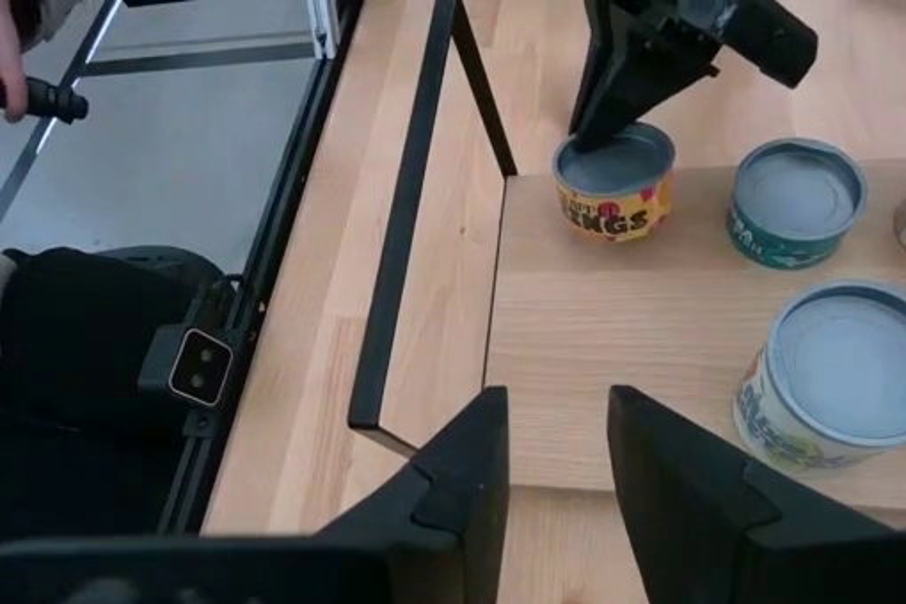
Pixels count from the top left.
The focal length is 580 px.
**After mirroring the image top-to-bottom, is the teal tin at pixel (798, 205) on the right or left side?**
Right.

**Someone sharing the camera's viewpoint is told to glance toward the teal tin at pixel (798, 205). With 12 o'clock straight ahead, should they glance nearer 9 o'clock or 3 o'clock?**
3 o'clock.

